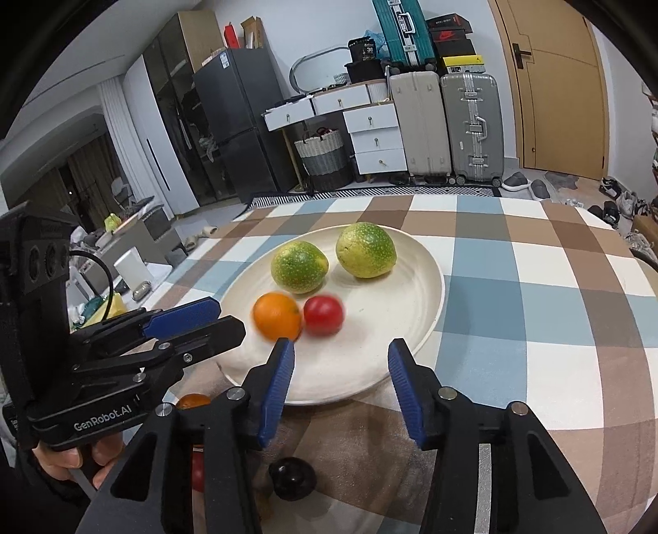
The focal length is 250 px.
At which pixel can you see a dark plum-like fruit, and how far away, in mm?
(292,479), 106 mm

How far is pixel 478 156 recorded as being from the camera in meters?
1.319

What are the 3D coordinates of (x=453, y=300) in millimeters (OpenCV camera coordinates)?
(98, 14, 205)

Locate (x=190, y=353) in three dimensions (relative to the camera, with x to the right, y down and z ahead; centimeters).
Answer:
(-6.2, 2.9, 8.7)

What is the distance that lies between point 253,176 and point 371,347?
231.2cm

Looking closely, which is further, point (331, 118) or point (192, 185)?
point (192, 185)

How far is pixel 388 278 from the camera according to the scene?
241 mm

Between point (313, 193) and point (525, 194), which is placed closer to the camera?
point (525, 194)

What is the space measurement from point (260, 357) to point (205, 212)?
3.130 meters

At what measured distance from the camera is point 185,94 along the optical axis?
5.710ft

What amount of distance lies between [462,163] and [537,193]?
544mm

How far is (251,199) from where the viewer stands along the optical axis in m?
2.252

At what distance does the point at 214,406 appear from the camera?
2.60 inches

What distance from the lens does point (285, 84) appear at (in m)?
1.732

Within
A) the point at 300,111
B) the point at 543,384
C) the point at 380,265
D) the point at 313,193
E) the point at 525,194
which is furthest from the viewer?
the point at 313,193

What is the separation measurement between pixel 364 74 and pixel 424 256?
177.2 cm

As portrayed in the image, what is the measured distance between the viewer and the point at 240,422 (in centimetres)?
6.4

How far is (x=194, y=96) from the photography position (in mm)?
1749
